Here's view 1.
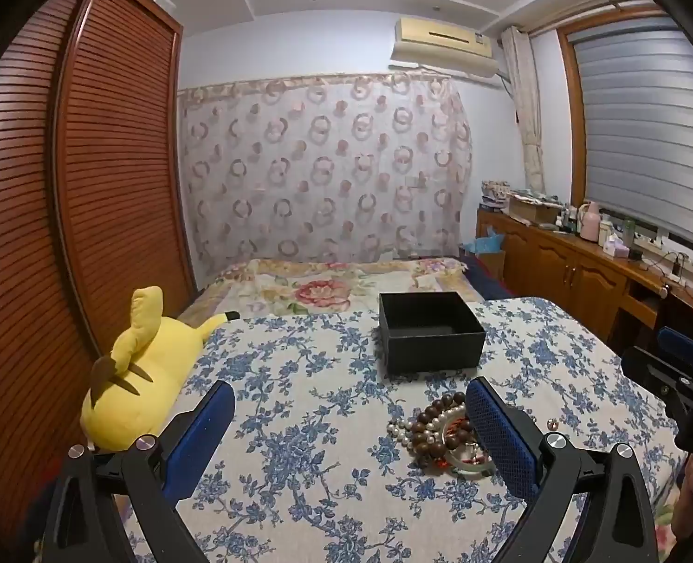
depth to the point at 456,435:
22.8 cm.
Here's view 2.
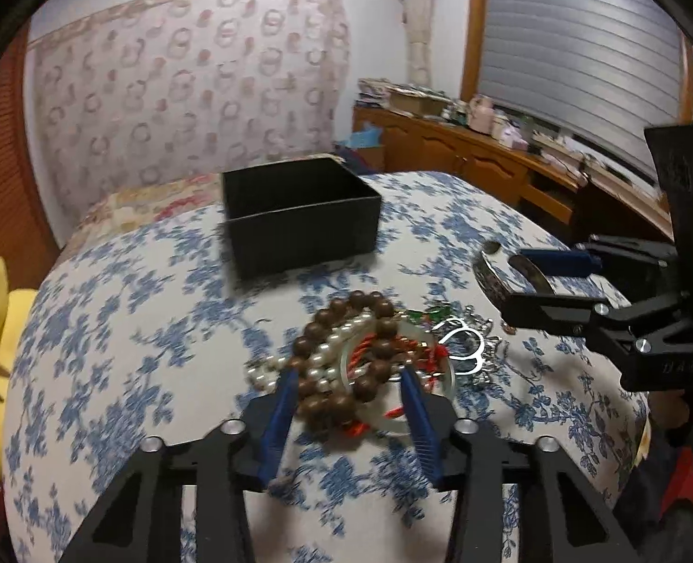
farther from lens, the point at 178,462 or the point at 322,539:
The point at 322,539.
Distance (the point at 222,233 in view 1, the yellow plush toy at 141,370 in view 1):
184.7 cm.
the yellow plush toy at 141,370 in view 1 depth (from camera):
47.9 cm.
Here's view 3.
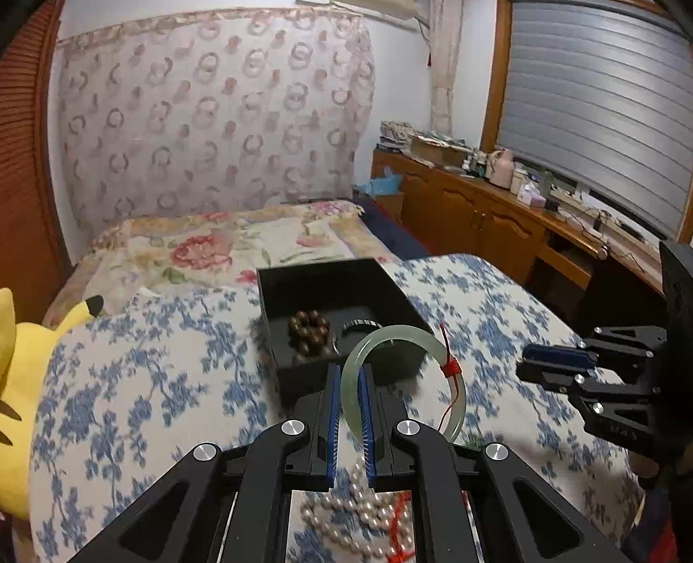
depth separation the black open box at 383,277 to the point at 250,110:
132.1 cm.
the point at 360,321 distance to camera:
29.7 cm.
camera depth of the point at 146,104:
123.8 cm.
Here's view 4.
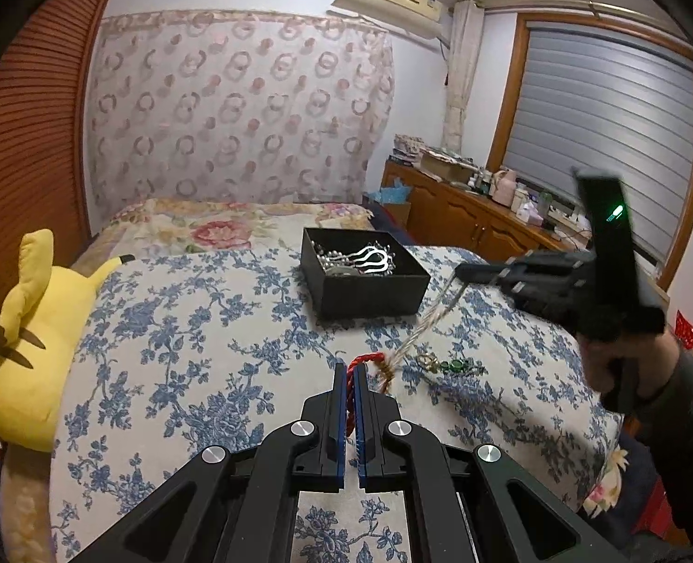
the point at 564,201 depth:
139.9 cm.
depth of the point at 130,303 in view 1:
77.8 cm.
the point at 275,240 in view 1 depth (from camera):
221.0 cm.
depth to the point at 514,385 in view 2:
16.1 cm.
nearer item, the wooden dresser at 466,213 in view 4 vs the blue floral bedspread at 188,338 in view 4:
The blue floral bedspread.
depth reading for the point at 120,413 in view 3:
17.2 cm.
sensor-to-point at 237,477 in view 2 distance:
5.8 cm.
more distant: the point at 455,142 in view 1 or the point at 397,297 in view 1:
The point at 455,142 in view 1.
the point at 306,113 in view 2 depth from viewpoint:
187.1 cm.
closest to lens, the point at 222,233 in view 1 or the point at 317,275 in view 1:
The point at 317,275 in view 1.
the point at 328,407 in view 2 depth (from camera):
12.8 cm.
